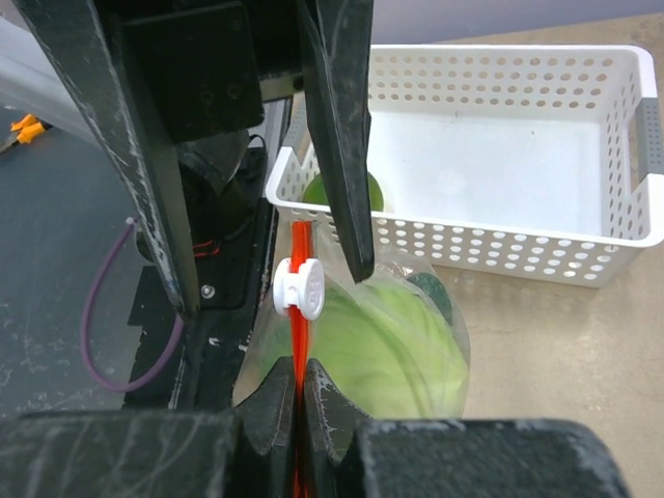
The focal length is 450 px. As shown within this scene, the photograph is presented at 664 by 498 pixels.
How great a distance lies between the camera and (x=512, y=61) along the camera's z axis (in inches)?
17.29

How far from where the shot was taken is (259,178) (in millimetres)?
496

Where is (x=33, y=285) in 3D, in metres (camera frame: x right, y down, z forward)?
(-0.328, 0.041, 0.472)

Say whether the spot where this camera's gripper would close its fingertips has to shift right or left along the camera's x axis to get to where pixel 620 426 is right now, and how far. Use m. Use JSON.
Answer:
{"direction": "right", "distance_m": 0.218}

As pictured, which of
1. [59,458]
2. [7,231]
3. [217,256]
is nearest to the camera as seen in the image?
[59,458]

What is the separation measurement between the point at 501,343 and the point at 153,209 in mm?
329

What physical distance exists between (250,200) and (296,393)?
386 mm

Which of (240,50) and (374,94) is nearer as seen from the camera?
(240,50)

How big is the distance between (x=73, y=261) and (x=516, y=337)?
0.45 meters

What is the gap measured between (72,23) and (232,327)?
33.5 centimetres

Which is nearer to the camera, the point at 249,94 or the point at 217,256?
the point at 249,94

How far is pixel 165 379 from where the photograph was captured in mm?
393

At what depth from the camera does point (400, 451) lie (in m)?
0.03

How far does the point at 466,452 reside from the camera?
0.03 meters

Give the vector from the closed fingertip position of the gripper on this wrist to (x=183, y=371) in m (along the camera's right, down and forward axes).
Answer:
(-0.124, 0.073, 0.250)

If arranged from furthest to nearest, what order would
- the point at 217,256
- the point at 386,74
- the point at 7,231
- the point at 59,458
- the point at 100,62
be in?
1. the point at 7,231
2. the point at 386,74
3. the point at 217,256
4. the point at 100,62
5. the point at 59,458

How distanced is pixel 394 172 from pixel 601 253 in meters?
0.21

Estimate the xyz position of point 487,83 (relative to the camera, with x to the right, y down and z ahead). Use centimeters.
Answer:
(15.6, -16.7, 46.5)

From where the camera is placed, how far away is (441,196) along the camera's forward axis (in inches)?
17.92

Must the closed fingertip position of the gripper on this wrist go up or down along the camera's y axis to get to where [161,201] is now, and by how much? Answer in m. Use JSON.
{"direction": "up", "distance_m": 0.051}

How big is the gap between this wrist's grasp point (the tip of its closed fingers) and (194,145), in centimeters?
26.0

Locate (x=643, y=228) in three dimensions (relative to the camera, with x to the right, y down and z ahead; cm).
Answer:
(21.9, -1.4, 32.7)

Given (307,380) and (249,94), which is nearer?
(307,380)

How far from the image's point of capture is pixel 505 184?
451mm

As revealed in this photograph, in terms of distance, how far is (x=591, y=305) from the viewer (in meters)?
0.38

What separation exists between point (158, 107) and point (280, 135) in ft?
1.33

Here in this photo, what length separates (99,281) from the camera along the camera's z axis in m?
0.46
